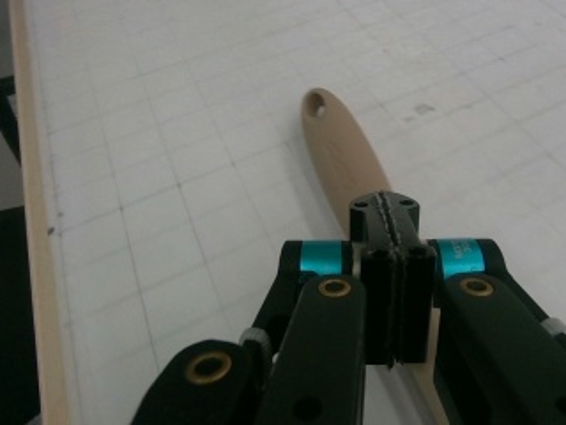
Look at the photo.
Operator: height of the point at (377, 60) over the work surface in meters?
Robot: About 0.000 meters.
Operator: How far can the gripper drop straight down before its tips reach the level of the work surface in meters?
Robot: About 0.025 meters.
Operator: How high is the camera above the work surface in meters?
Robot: About 0.124 meters.
